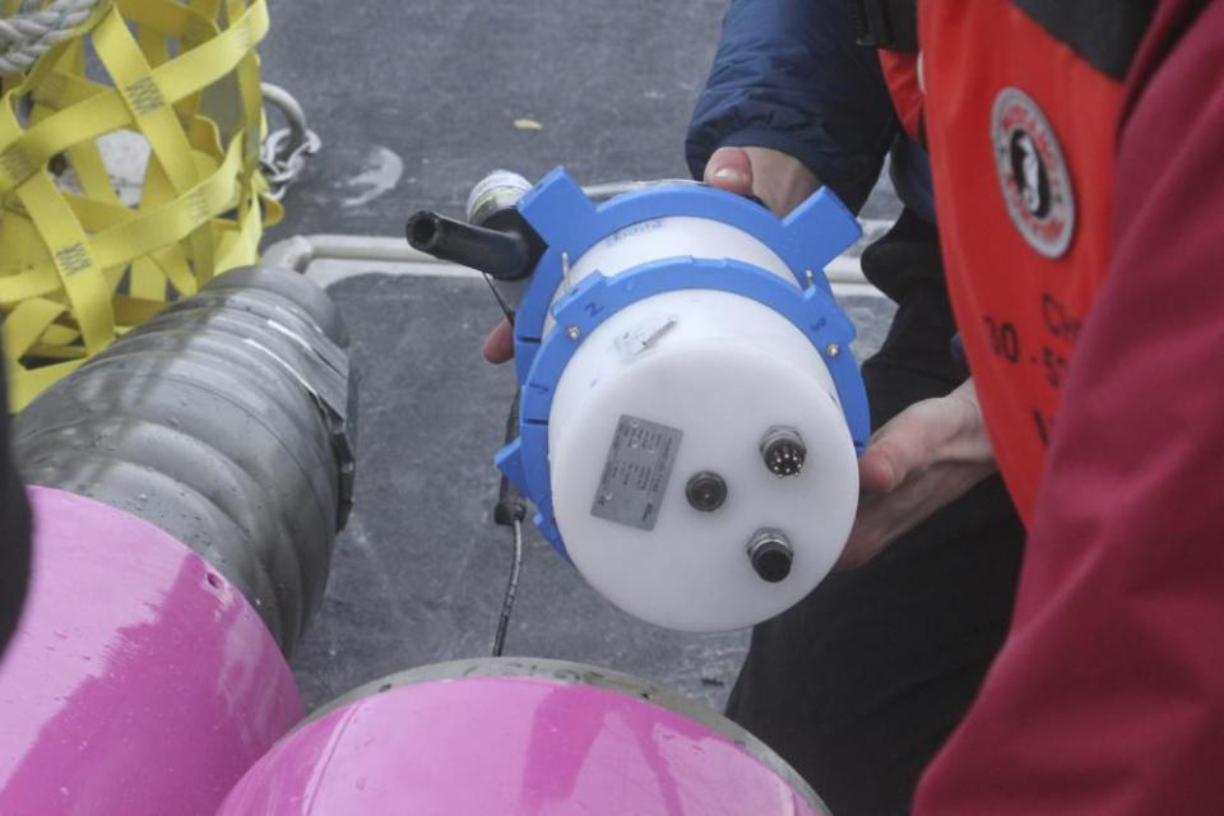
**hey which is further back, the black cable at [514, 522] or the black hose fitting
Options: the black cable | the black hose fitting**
the black cable

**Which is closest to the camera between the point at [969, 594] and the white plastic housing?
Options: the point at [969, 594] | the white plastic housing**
the white plastic housing

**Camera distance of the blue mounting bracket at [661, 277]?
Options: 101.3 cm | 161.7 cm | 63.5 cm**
101.3 cm

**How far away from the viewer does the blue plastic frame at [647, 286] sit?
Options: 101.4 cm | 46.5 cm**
101.4 cm

